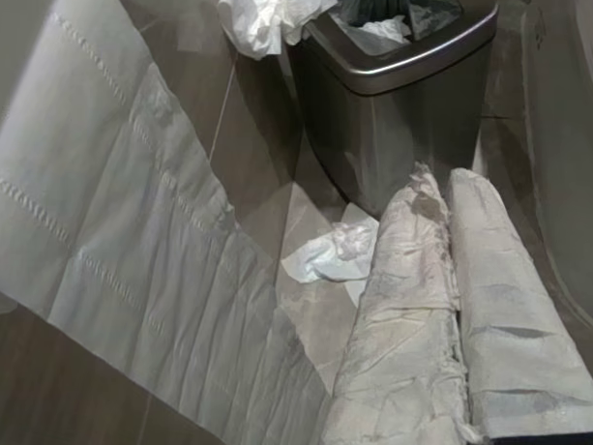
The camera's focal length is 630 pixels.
the spot at 171,42 depth - 48.0 cm.
Distance (the spot at 503,26, the spot at 96,240) - 88.8 cm.
depth to the spot at 53,200 - 19.1 cm.
the spot at 200,290 range from camera - 30.2 cm.
